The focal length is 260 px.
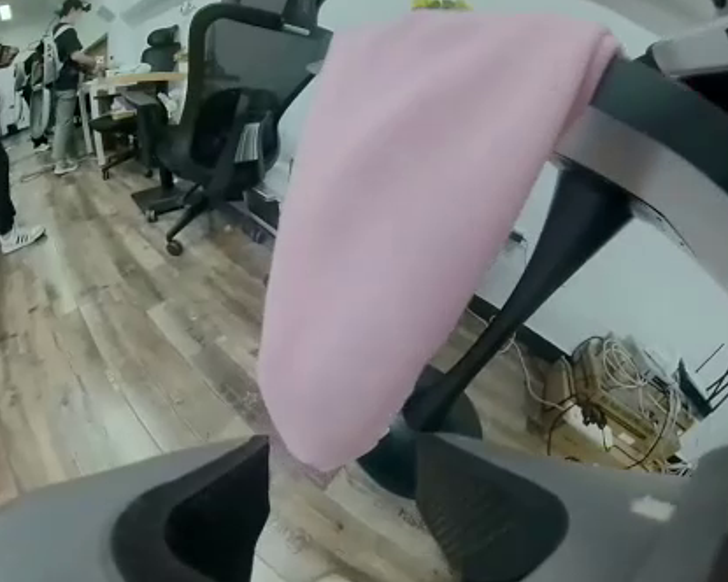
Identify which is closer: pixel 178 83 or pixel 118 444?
pixel 118 444

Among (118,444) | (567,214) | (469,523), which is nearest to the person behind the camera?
(469,523)

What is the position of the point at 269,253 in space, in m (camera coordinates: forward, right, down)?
(1.144, -0.424, -0.174)

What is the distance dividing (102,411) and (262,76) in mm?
1092

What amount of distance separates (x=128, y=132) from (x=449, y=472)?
2599 mm

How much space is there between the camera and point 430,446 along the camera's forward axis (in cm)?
8.5

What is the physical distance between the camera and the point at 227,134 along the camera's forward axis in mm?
790

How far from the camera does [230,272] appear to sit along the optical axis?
986 millimetres

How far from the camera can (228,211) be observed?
1269 millimetres

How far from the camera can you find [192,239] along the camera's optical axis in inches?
43.00

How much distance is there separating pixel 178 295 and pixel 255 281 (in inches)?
11.70

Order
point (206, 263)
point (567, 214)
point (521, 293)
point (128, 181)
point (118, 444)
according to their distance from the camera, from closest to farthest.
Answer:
point (567, 214), point (521, 293), point (118, 444), point (206, 263), point (128, 181)

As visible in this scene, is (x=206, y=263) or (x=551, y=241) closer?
(x=551, y=241)

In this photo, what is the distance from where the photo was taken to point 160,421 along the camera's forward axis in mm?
510

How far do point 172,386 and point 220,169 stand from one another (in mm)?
766

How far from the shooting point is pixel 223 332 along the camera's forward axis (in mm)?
773

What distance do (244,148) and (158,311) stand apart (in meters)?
0.66

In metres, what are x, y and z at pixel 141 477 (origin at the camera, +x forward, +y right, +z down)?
(0.041, -0.052, 0.044)

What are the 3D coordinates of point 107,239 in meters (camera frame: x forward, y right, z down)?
(0.946, -1.227, -0.276)

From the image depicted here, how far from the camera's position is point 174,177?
137.5 cm

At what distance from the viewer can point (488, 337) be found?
0.45 m

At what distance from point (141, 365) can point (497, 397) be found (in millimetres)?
1173

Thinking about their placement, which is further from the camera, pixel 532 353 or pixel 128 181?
pixel 128 181
